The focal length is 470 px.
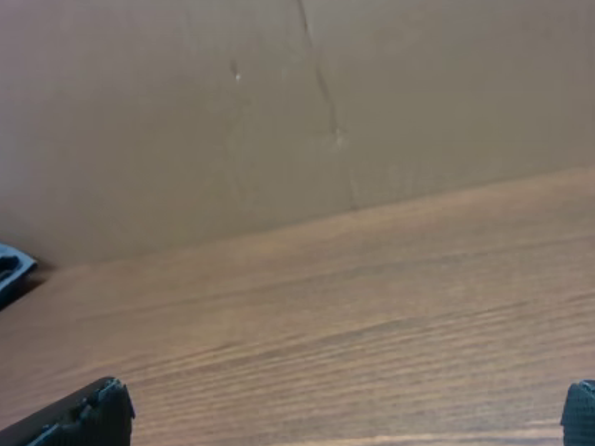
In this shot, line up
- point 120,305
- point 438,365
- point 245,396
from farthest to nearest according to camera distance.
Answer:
point 120,305, point 245,396, point 438,365

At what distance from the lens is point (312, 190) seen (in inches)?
25.26

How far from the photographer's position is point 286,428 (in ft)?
1.085

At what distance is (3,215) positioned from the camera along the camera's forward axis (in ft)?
2.499

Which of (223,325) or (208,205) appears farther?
(208,205)

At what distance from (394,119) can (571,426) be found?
0.519 meters

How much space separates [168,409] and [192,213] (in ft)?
1.143

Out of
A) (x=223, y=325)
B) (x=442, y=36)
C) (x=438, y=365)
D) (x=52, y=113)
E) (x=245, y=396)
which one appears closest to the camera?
(x=438, y=365)

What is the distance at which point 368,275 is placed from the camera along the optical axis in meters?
0.480

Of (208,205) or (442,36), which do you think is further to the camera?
(208,205)

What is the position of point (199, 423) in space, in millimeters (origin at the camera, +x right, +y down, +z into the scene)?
(-75, 157, 366)

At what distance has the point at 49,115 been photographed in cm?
66.0

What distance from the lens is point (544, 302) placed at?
355mm

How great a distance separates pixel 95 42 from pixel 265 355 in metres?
0.444

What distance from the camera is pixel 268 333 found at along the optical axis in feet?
1.453

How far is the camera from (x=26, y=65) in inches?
24.89

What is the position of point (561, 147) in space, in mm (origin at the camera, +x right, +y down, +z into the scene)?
(327, -93, 544)

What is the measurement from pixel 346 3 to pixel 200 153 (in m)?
0.270

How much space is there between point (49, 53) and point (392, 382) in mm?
578

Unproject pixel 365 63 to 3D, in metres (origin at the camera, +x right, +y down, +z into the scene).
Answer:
(0.082, -0.190, 0.550)

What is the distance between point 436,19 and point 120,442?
1.753ft

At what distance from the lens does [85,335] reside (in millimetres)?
562

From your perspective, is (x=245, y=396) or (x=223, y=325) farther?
(x=223, y=325)
